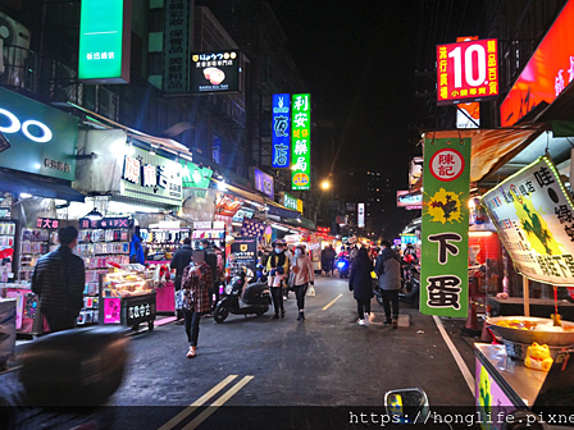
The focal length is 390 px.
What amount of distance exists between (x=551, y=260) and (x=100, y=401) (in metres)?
4.05

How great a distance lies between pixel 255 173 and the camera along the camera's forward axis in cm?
2442

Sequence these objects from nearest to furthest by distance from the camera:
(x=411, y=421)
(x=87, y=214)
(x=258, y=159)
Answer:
(x=411, y=421) < (x=87, y=214) < (x=258, y=159)

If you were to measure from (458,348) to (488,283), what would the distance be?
5.33m

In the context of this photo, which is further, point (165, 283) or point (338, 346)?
point (165, 283)

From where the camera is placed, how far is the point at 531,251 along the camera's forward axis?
13.2ft

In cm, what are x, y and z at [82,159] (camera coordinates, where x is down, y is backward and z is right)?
(-156, -1146, -569)

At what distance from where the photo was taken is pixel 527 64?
35.0 ft

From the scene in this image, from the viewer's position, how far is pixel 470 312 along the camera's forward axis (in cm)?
904

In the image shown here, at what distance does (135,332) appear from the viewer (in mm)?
10043

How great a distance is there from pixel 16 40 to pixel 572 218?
13.7 metres

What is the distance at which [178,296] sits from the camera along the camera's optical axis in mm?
8224

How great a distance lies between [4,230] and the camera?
10316 mm

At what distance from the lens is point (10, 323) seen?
722 cm

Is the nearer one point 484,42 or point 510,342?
point 510,342

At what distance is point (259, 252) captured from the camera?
1771 centimetres

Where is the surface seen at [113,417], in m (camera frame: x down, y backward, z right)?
(2.42, -4.86, -2.06)

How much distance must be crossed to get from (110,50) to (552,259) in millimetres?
11469

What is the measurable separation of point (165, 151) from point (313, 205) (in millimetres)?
40509

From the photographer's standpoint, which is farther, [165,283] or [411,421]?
[165,283]

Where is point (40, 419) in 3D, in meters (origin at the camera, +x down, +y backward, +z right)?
(2.31, -4.66, -2.77)

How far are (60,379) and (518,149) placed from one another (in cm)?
438

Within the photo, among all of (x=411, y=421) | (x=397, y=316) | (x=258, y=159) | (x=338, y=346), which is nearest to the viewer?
(x=411, y=421)
